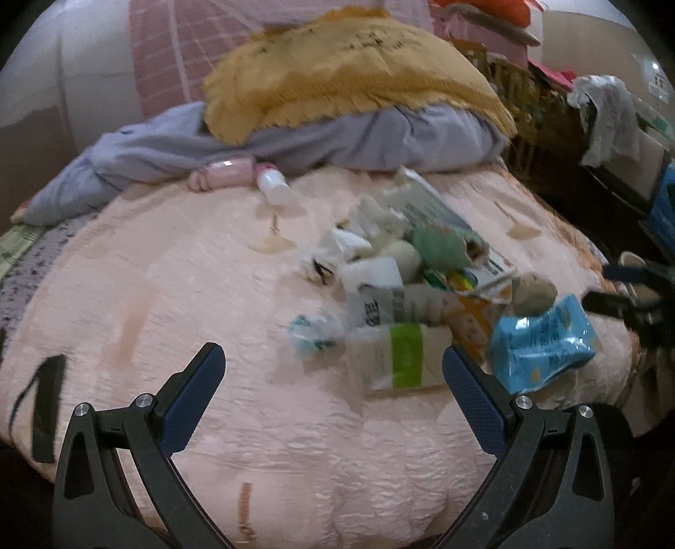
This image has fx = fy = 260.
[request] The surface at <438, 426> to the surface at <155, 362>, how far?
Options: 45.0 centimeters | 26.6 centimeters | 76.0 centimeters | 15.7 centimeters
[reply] 26.6 centimeters
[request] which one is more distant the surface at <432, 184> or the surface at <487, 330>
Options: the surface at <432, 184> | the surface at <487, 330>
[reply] the surface at <432, 184>
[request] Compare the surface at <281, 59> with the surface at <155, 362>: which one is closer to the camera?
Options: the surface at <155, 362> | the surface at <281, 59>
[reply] the surface at <155, 362>
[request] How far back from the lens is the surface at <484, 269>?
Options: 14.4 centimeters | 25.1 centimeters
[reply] 25.1 centimeters
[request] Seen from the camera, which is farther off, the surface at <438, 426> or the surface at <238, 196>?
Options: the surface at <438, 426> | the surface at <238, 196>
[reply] the surface at <238, 196>
